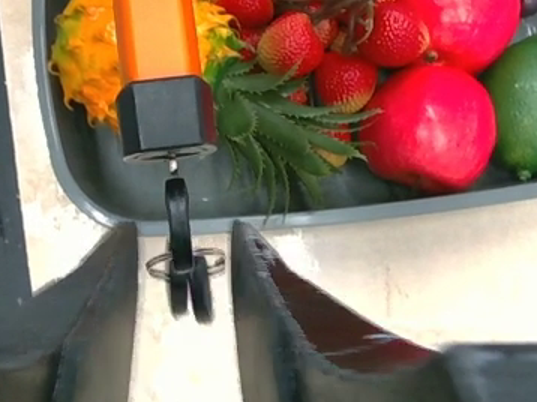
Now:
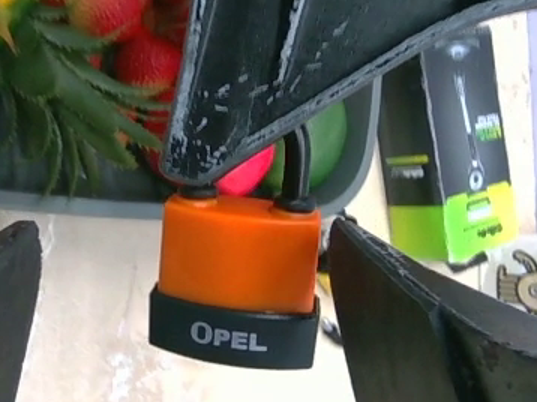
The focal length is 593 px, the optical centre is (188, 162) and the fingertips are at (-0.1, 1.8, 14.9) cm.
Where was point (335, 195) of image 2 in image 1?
out of view
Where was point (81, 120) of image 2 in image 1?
[283, 147]
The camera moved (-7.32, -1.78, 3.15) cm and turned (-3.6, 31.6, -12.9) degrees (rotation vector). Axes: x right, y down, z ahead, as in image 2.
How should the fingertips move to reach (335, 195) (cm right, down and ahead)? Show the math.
In image 1: out of view, so can't triangulate
Depth ≈ 38.0 cm
Right of the camera = (x - centre x) · depth / focal length = (335 - 188) · 38.0 / 593 = 9.4 cm
Down from the camera = (y - centre y) · depth / focal length = (195 - 162) · 38.0 / 593 = 2.1 cm
From the fingertips = (right, down, depth) - fingertips = (9.4, 2.1, 38.0) - (-0.1, 1.8, 14.9) = (9.5, 0.3, 23.1) cm
If I closed now, would that point be between the fingertips? no
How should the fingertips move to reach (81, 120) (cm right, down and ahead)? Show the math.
In image 1: (283, 147)
Lens distortion: small
Without the rotation = (283, 147) rotated by (3.6, -31.6, 12.9) degrees = (-49, 90)
Parallax in x = -49 - 81 = -130 px
Pixels from centre = -49 - 188 = -237 px
Depth = (focal length · move right - pixels from centre · move ahead) / parallax = (593 · (-7.32) - (-237) · 3.15) / (-130) = (-4340.76 - (-746.55)) / (-130) = -3594.21 / (-130) = 27.6 cm
Right of the camera = (x - centre x) · depth / focal length = (81 - 188) · 27.6 / 593 = -5.0 cm
Down from the camera = (y - centre y) · depth / focal length = (120 - 162) · 27.6 / 593 = -2.0 cm
From the fingertips = (right, down, depth) - fingertips = (-5.0, -2.0, 27.6) - (-0.1, 1.8, 14.9) = (-4.9, -3.8, 12.7) cm
If I closed now, would that point be between the fingertips? no
